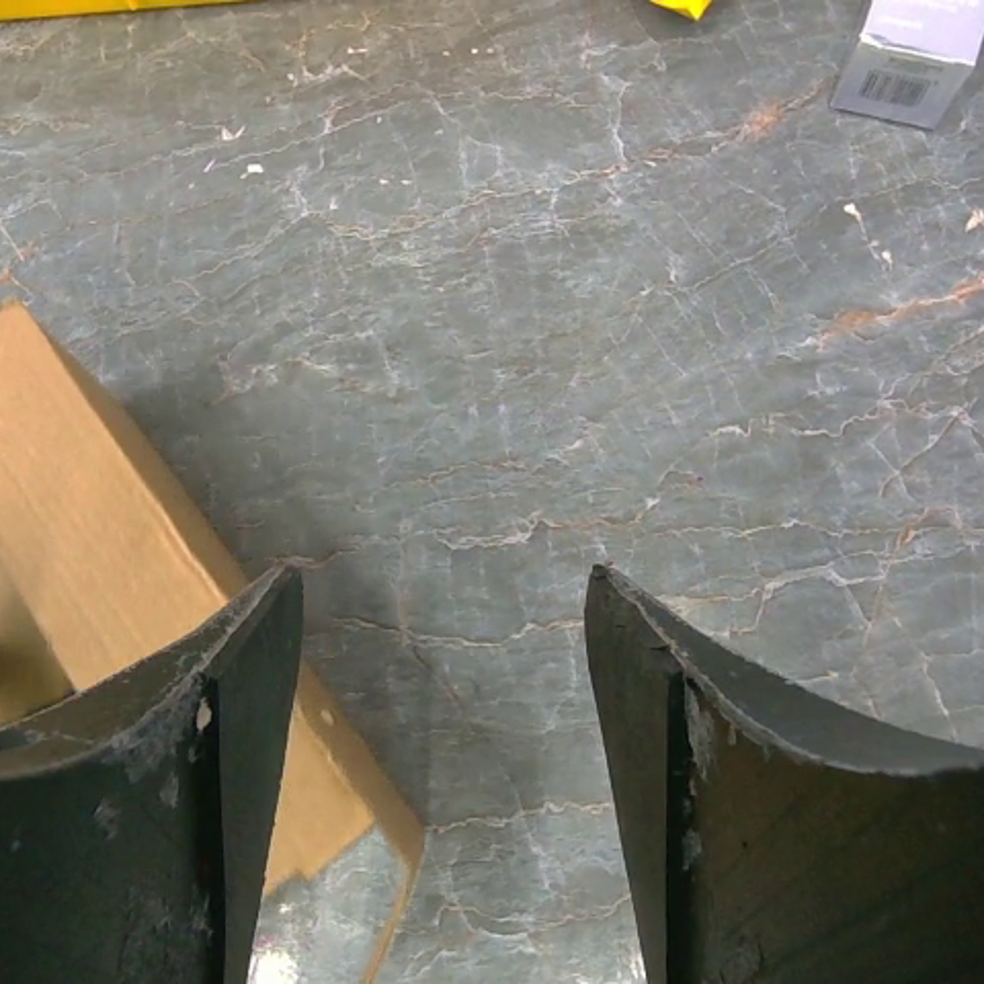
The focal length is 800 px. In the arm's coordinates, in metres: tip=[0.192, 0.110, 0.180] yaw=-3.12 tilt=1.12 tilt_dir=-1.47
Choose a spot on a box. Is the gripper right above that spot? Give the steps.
Box: at (919, 46)
Where the gripper would land: (518, 638)
Gap right in the picture ≈ 0.164 m
Gap up in the picture ≈ 0.217 m
Picture right, in the arm's axes = (cos(yaw), sin(yaw)) = (cos(-3.12), sin(-3.12)) = (-1.000, -0.022)
Picture up, in the arm's axes = (-sin(yaw), cos(yaw)) = (0.022, -1.000)
Move = gap right × picture right + gap up × picture up = 0.164 × (-1.000, -0.022) + 0.217 × (0.022, -1.000) = (-0.159, -0.221) m
New position = tip + move = (0.192, 0.110) + (-0.159, -0.221) = (0.033, -0.111) m
Distance to move = √((-0.159)² + (-0.221)²) = 0.272 m
Lined up (within 0.02 m)? 0.272 ≥ 0.02, so no
